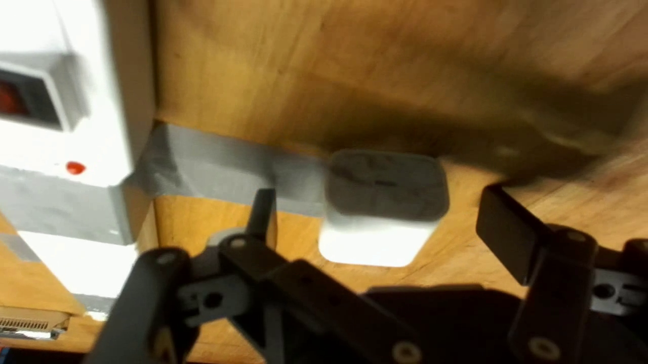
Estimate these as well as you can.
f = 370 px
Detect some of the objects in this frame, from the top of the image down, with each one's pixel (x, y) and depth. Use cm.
1. white power strip: [77, 93]; 8.3 cm
2. gray duct tape: [175, 161]; 15.1 cm
3. gray duct tape: [32, 201]; 12.6 cm
4. white plastic box: [381, 208]; 12.3 cm
5. gray duct tape: [14, 243]; 23.1 cm
6. gray duct tape: [92, 304]; 23.3 cm

